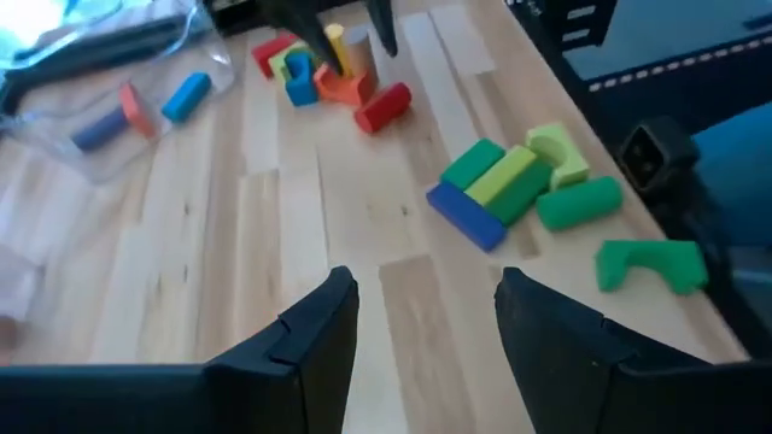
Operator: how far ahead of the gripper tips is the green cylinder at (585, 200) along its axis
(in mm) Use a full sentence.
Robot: The forward distance from the fingertips along the tool axis to the green cylinder at (585, 200) is 201 millimeters.
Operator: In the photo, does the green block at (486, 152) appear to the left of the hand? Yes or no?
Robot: no
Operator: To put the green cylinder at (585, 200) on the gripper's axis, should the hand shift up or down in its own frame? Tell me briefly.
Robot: Move the gripper down.
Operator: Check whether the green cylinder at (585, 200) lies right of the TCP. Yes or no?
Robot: yes
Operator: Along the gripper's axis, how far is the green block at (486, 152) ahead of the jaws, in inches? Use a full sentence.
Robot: Along the tool axis, the green block at (486, 152) sits beyond the tool tip by 10.7 inches.
